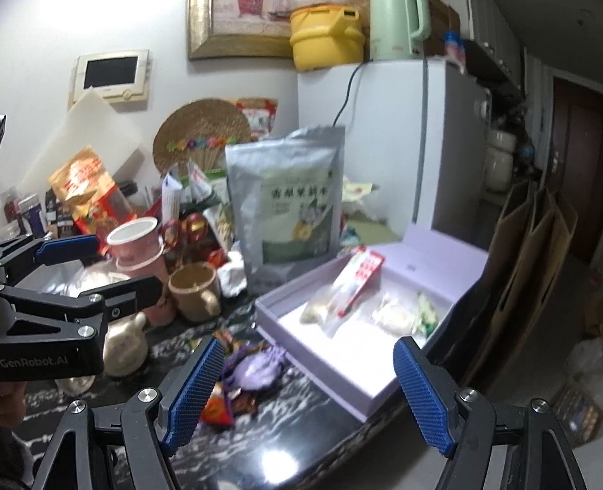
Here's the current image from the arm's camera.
Need the closer of pixel (320, 387) and pixel (408, 240) to the camera.
Pixel (320, 387)

Which is nearer to us in this shot, pixel (157, 296) or pixel (419, 231)?
Pixel (157, 296)

Is pixel (227, 225) more remote from the camera than pixel (301, 148)?
Yes

What's the camera's distance to pixel (345, 247)?
Around 22.5 inches

I'd like to know the distance between pixel (301, 148) and pixel (408, 240).
Around 15.0 inches

